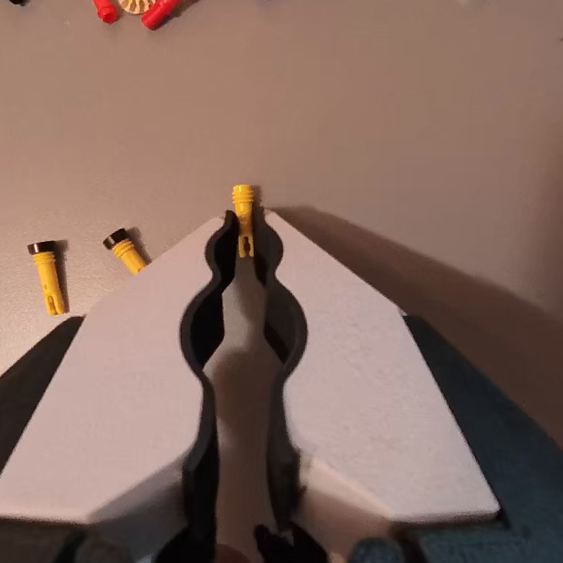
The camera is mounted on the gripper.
**Question:** distance camera the spot at pixel (510, 133)
[millimeters]
**Answer:** 152

**Question:** From this vantage point, how far off is the spot at pixel (43, 250) in millimeters?
**Answer:** 148

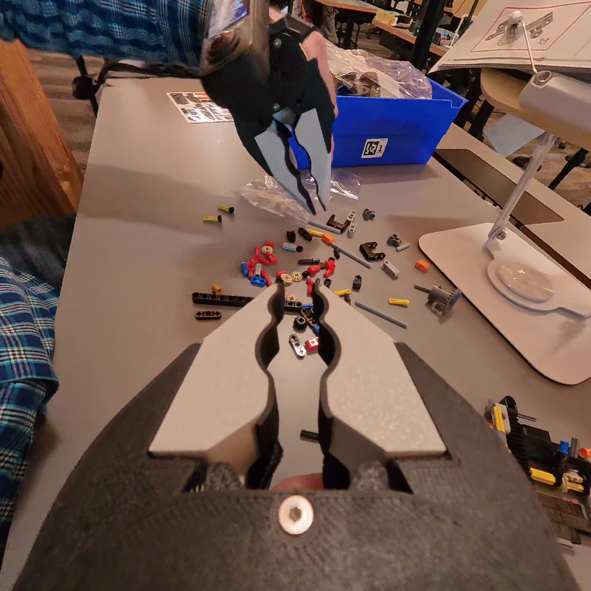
**Question:** distance camera the spot at pixel (559, 388)
[millimeters]
**Answer:** 257

**Question:** From this vantage point, how far off is the spot at pixel (258, 216) in millimeters?
**Answer:** 381

